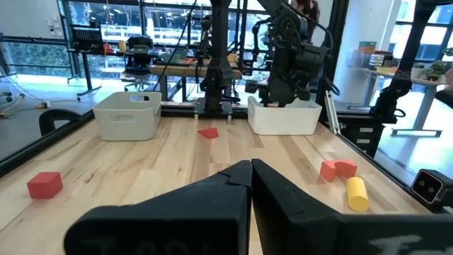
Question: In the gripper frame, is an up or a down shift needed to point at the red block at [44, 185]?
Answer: down

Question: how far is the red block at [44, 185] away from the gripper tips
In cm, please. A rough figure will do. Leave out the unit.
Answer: 38

